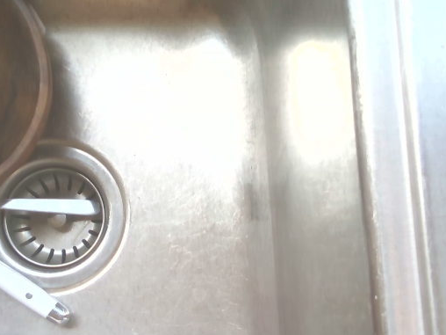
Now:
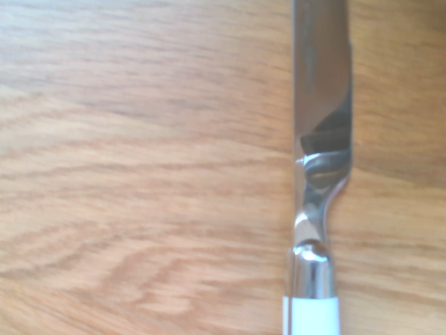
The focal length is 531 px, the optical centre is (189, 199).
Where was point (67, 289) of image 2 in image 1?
out of view
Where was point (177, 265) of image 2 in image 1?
out of view
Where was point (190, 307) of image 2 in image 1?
out of view
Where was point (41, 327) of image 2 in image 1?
out of view
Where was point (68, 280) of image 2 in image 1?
out of view
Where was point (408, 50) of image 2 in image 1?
out of view
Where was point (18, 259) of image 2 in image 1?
out of view
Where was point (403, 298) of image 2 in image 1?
out of view
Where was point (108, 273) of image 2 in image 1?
out of view
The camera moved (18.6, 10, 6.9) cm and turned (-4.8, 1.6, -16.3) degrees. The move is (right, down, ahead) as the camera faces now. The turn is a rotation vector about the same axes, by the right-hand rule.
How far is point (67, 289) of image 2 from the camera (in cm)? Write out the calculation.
Same point in image 1: out of view, so can't triangulate
Estimated depth ≈ 15.1 cm
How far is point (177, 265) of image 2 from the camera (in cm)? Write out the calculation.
Same point in image 1: out of view, so can't triangulate
Estimated depth ≈ 15.2 cm
